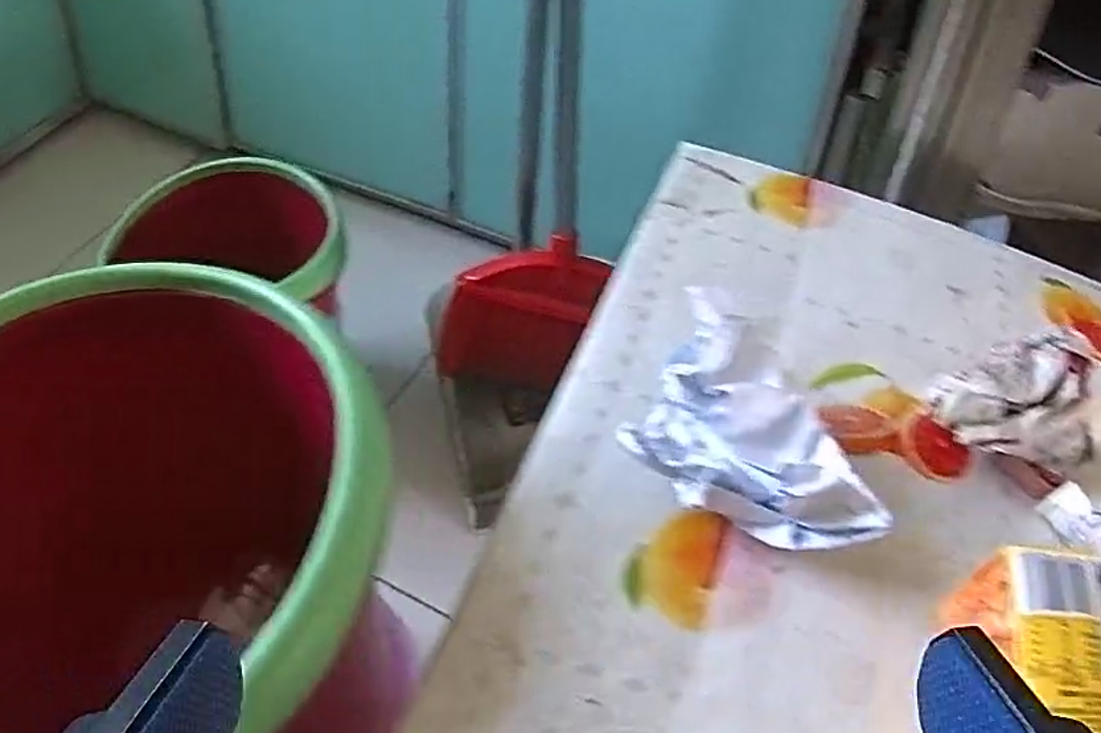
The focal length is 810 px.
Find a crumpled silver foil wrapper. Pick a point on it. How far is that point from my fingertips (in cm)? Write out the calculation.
Where the fingertips would meet: pixel (573, 596), depth ≈ 13.1 cm
Crumpled silver foil wrapper: pixel (743, 441), depth ≈ 29.2 cm
Ahead = object depth − fingertip depth = 29.2 − 13.1 = 16.1 cm
Right of the fingertips ≈ 6.2 cm
Down from the fingertips ≈ -1.4 cm
Total distance = √(ahead² + right² + down²) = √(16.1² + 6.2² + (-1.4)²) = 17.3 cm
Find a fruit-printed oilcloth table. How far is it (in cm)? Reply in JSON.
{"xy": [590, 705], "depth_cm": 25.6}
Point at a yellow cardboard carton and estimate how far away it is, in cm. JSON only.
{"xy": [1062, 651], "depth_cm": 21.0}
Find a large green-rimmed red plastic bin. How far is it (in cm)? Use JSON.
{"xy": [87, 494], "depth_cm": 38.5}
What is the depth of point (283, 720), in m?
0.221
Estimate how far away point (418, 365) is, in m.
0.952
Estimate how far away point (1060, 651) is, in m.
0.210
